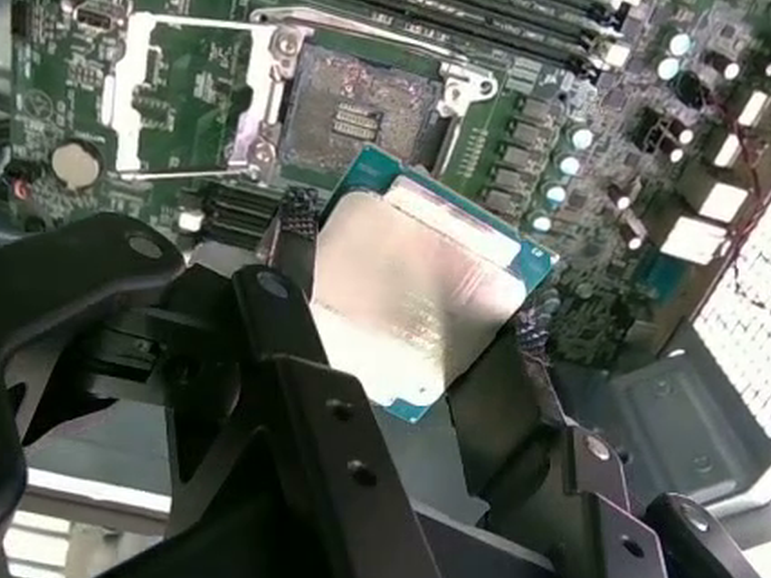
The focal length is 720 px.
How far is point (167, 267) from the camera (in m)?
0.10
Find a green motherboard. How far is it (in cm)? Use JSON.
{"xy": [538, 58], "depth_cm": 28.5}
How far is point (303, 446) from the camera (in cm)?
7.8
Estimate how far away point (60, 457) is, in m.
0.22
